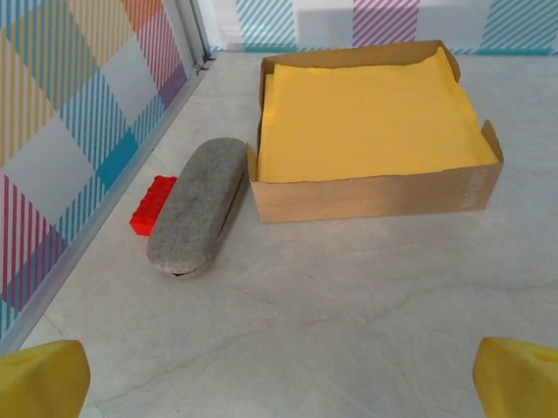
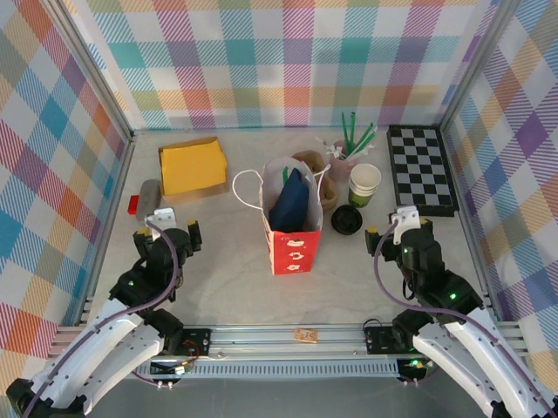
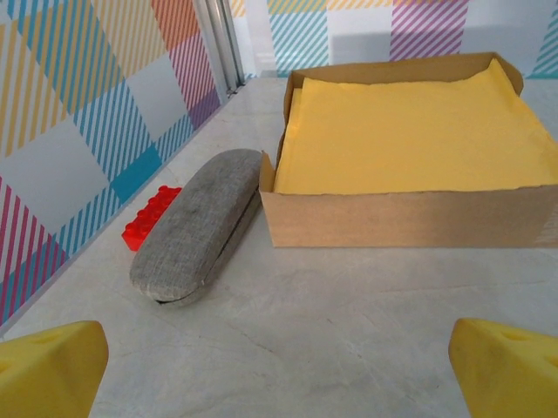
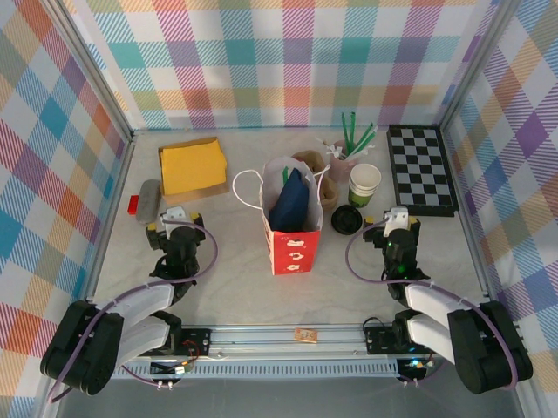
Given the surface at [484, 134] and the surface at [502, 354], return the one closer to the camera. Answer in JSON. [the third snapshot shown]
{"answer": "surface at [502, 354]"}
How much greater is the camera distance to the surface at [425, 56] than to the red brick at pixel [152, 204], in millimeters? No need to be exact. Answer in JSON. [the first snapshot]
{"answer_mm": 73}
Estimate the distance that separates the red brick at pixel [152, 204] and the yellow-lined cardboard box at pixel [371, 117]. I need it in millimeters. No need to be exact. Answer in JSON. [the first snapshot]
{"answer_mm": 239}
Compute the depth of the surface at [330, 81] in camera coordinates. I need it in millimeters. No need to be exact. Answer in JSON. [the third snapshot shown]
{"answer_mm": 374}
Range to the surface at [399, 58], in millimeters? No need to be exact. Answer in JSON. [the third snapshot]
{"answer_mm": 476}
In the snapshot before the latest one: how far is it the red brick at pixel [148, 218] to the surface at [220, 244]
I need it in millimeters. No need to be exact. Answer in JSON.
{"answer_mm": 79}
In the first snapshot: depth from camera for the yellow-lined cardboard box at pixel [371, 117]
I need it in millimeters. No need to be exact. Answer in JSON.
{"answer_mm": 402}
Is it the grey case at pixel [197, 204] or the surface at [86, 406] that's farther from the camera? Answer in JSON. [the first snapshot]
{"answer": "grey case at pixel [197, 204]"}
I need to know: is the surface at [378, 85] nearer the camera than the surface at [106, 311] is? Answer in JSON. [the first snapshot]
{"answer": false}
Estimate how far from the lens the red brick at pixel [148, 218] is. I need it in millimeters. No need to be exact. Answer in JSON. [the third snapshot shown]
{"answer_mm": 287}
